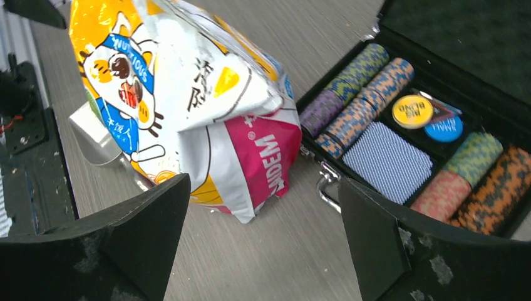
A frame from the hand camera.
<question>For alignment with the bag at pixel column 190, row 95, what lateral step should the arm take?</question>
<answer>6.4 centimetres left, more or less.</answer>
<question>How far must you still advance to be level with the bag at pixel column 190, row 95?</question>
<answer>About 10.6 centimetres, forward only.</answer>
